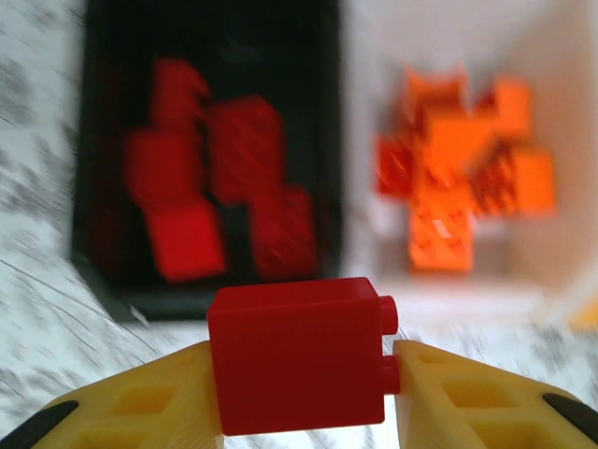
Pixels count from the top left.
In this picture, how far from the camera is the black bin at (234,47)?
A. 49 cm
B. 107 cm
C. 23 cm
D. 10 cm
C.
Work out whether pixel (73,373) or pixel (277,396) is the more distant one.
A. pixel (277,396)
B. pixel (73,373)
B.
Tell me if the red lego brick at (294,351) is nearer to the camera than 10 cm.
A. No
B. Yes
B.
Tell me the distance from the viewpoint to pixel (417,210).
A. 20 cm
B. 5 cm
C. 8 cm
D. 13 cm
A.
